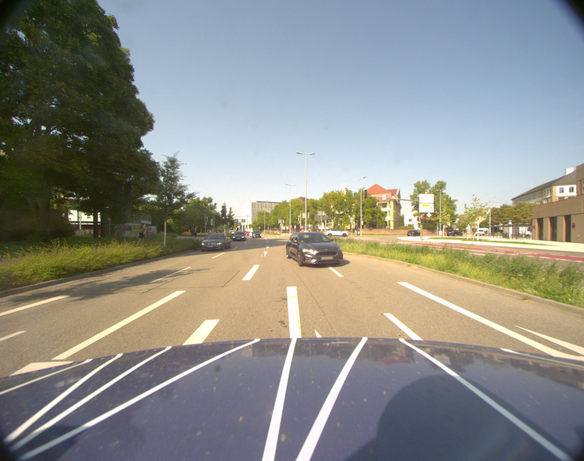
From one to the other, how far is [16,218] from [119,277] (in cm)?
2179

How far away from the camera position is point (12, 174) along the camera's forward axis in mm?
10559

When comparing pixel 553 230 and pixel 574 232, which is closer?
pixel 574 232

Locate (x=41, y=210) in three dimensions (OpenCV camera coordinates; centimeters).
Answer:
(-2084, -165, 1766)

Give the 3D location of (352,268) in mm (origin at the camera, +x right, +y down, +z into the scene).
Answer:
(2515, 1573, 8594)

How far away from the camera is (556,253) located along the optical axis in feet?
42.9

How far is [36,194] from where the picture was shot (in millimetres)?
12598

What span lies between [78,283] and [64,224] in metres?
29.1

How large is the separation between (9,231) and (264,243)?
22966 millimetres

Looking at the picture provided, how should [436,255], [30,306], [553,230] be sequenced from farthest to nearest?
[553,230] > [436,255] > [30,306]

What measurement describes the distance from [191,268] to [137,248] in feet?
15.5

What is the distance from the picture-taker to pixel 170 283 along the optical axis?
7.06m

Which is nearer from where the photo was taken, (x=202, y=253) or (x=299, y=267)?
(x=299, y=267)

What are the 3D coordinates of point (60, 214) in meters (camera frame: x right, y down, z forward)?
(-25.93, -1.82, 23.75)

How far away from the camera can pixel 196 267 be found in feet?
32.2

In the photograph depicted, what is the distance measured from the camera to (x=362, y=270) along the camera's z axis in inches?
317

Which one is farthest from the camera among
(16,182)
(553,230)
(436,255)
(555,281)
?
(553,230)

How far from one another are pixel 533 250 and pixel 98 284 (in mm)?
25175

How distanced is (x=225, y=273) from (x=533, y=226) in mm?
39772

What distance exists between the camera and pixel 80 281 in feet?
24.6

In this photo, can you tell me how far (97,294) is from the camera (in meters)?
5.94

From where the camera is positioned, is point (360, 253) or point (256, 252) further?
point (256, 252)

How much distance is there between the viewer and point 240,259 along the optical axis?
1246cm
